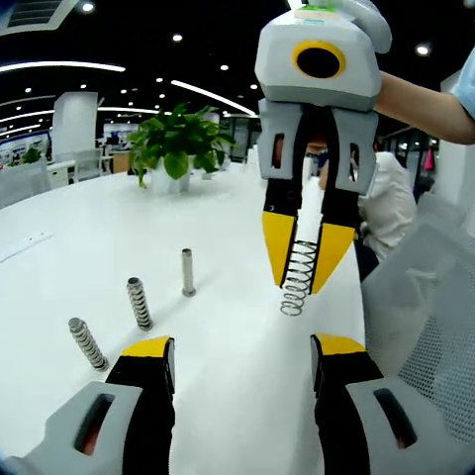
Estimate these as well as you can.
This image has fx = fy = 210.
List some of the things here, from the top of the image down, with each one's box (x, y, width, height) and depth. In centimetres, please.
- green potted plant: [129, 103, 107, 91]; 54.4 cm
- gray mesh chair: [72, 149, 31, 34]; 215.1 cm
- metal pin: [182, 248, 14, 49]; 24.4 cm

